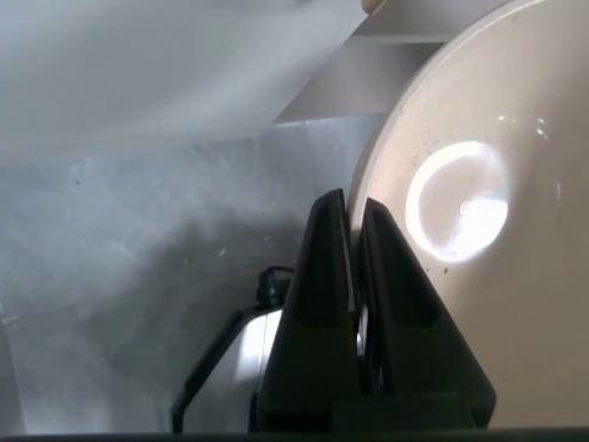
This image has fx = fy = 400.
Q: point (482, 303) vs point (374, 62), which is further away
Format: JSON
A: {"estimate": "point (374, 62)"}
Q: Which sits further from the lens, point (585, 301) or point (14, 339)? Format: JSON
A: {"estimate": "point (14, 339)"}
Q: Which of these two is further from the camera: point (473, 195), point (41, 303)? Format: JSON
A: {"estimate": "point (41, 303)"}
Q: Camera-to-point (468, 210) range in inches? Format: JSON
A: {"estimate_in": 6.9}
Q: What distance separates point (468, 210) from point (14, 339) in inches? Format: JSON
A: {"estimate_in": 27.9}
